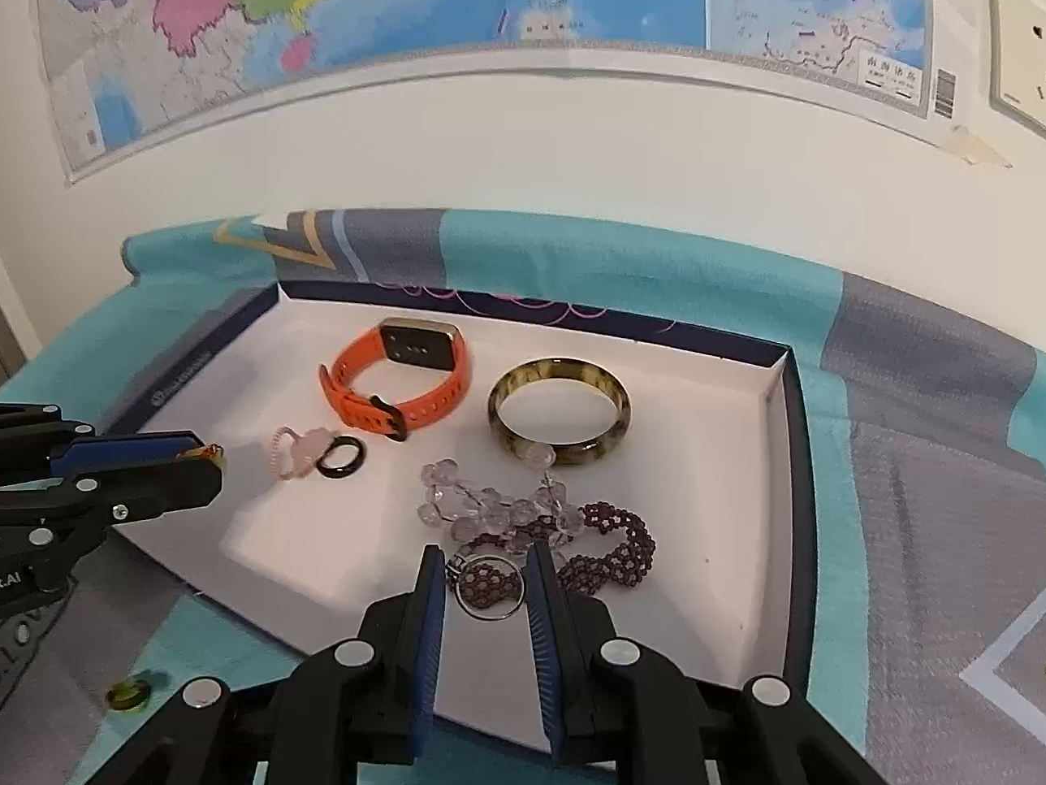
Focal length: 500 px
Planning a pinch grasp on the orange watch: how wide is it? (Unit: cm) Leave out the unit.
6.7
